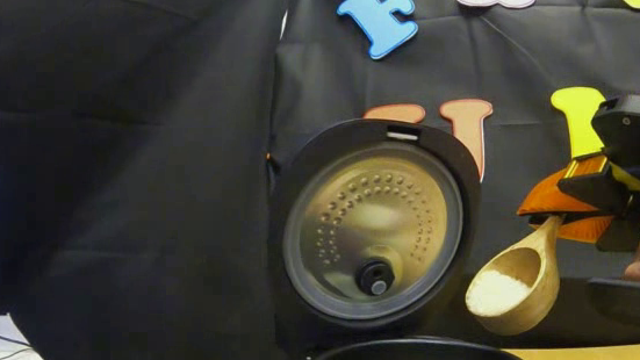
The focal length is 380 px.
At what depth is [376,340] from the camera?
330 millimetres

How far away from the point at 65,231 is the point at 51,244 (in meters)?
0.047

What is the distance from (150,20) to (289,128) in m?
0.521

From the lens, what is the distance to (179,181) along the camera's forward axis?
2.795 ft

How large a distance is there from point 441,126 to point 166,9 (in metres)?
0.791

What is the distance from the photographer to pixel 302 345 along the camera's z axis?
1.108 feet

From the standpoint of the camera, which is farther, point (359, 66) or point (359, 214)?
point (359, 66)

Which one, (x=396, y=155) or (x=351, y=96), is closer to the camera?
(x=396, y=155)

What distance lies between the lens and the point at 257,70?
106.9 cm

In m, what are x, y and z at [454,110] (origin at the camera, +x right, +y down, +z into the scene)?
(0.310, -0.191, 0.809)

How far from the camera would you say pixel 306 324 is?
33.3cm

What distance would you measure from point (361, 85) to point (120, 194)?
68.9 cm

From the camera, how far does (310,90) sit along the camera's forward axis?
1035 mm

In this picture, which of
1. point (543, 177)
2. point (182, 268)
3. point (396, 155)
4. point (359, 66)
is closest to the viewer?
point (396, 155)

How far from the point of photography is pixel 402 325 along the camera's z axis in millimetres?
366

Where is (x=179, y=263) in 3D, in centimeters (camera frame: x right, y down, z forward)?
(-33.7, 21.5, 80.8)

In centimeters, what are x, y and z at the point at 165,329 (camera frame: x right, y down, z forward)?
(-37.4, 38.9, 75.1)

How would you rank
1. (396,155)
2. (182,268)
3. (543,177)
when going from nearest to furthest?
(396,155)
(543,177)
(182,268)

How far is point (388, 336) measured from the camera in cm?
36.3

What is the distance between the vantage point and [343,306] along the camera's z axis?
349 mm

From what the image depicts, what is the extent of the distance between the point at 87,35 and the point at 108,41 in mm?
60

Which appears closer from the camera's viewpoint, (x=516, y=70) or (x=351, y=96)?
(x=516, y=70)

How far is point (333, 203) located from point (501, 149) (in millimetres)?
554
